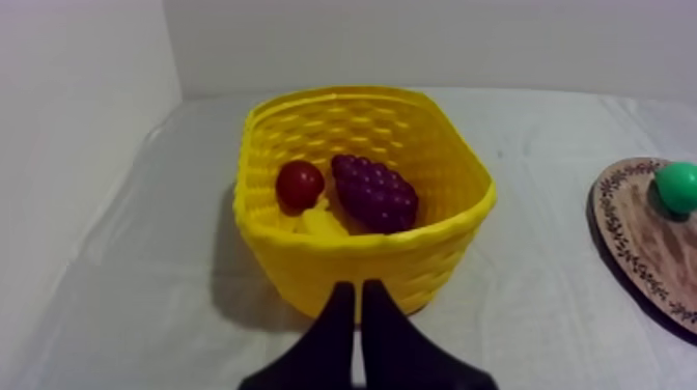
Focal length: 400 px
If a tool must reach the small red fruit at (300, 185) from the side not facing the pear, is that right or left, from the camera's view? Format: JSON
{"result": "left"}
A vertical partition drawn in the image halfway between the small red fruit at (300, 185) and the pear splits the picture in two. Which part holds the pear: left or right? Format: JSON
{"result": "right"}
